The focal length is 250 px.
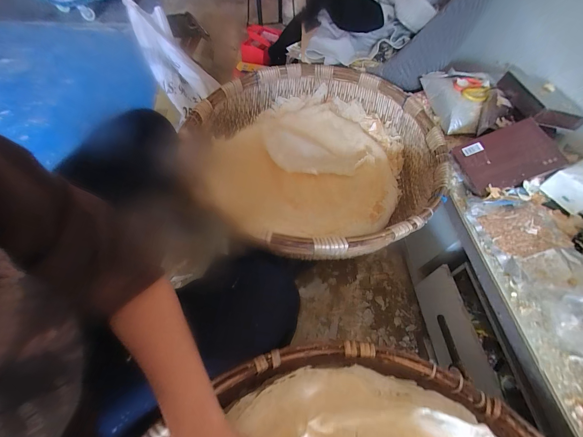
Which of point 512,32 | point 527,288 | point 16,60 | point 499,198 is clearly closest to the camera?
point 527,288

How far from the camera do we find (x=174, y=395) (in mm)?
268

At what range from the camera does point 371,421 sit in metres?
0.327

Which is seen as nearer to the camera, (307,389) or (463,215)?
(307,389)

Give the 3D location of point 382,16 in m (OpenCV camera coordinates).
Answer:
(0.282, -0.626, 0.769)

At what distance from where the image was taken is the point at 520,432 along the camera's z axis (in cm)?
34.7

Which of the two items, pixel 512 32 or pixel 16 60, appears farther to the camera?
pixel 16 60

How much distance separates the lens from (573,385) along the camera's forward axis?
0.397m

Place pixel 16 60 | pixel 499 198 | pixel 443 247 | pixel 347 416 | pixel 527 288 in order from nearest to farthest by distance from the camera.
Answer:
1. pixel 347 416
2. pixel 527 288
3. pixel 499 198
4. pixel 443 247
5. pixel 16 60

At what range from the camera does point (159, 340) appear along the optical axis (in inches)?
10.99

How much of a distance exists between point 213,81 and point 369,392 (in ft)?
4.389

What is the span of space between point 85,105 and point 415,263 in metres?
1.997

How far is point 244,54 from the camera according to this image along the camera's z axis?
1216 millimetres

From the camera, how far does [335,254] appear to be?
1.548 ft

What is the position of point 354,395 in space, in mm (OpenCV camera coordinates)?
(89, 251, 353)

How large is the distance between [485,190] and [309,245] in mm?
445

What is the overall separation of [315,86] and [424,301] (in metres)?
0.790

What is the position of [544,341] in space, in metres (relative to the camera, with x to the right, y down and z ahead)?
(0.443, 0.216, 0.436)

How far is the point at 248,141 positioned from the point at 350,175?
367 mm

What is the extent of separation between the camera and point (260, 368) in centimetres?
37.7

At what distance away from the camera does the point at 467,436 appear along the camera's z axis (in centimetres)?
31.4

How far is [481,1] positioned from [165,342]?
1090 millimetres

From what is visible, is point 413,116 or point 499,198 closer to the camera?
point 499,198
